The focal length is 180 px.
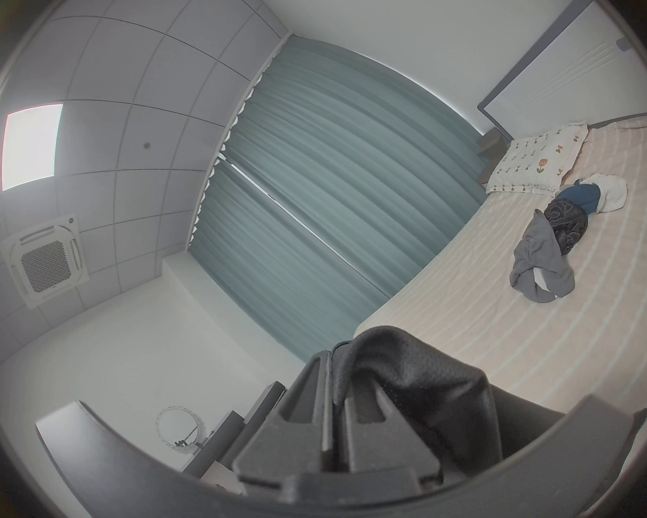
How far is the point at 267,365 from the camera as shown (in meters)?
2.17

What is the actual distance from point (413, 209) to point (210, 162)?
94.03 inches

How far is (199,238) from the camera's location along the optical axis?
247.4cm

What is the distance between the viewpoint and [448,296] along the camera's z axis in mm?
779

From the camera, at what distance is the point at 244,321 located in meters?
2.43

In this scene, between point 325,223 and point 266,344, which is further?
point 266,344

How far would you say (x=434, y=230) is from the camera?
1446 millimetres

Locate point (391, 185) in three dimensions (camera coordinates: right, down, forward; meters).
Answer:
(0.583, -0.627, 1.465)

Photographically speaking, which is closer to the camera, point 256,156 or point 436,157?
point 436,157

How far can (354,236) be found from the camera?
1707mm

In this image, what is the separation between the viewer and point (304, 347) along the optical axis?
2373 millimetres

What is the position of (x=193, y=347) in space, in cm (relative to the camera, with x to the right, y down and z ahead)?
(-173.4, 117.0, 202.6)

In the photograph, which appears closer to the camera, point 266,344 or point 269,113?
point 269,113

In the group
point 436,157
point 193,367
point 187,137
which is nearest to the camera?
point 436,157

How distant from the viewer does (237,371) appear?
6.999 feet

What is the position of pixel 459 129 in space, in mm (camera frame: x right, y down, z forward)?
(1148, -1097, 1124)

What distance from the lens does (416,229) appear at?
1.50m

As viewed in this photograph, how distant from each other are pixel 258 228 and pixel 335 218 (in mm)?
917

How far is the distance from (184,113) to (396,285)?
266.8 cm

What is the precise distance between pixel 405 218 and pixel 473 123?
1045mm

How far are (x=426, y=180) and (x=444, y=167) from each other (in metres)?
0.19

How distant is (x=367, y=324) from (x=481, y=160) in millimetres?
1719

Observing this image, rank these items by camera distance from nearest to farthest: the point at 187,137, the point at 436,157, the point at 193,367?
the point at 436,157 → the point at 187,137 → the point at 193,367
